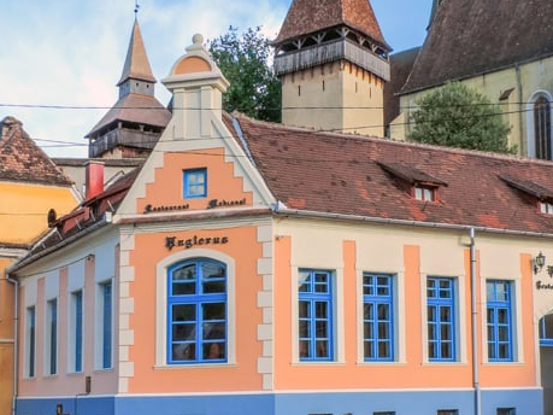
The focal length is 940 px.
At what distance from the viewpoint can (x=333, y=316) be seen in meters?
22.4

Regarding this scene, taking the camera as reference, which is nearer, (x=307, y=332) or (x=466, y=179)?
(x=307, y=332)

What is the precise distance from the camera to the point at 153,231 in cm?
2255

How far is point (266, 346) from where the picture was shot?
2116cm

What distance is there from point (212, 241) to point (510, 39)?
41102 mm

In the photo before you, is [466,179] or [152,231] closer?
[152,231]

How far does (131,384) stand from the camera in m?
21.7

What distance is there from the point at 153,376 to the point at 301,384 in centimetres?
346

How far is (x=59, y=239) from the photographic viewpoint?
29.8 meters

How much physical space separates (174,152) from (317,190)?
363 cm

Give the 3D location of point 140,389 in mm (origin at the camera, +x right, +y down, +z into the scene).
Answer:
(-3169, 4221, 21700)

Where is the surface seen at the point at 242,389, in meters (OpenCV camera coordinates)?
(-0.77, 4.13, 21.18)

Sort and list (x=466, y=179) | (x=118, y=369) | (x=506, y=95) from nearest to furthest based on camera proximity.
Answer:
1. (x=118, y=369)
2. (x=466, y=179)
3. (x=506, y=95)

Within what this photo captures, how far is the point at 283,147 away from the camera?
24.3m

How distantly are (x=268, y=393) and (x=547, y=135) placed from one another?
38671 millimetres

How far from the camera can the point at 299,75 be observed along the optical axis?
58.2 meters

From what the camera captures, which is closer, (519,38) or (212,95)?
(212,95)

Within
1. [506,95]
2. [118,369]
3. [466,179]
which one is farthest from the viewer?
[506,95]

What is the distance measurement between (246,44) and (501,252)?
42971 millimetres

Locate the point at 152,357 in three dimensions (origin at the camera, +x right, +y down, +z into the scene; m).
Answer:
(-2.91, 3.52, 21.88)

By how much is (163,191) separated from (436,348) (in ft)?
26.2

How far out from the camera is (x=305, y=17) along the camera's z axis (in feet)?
193

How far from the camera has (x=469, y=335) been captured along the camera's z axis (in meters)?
24.1
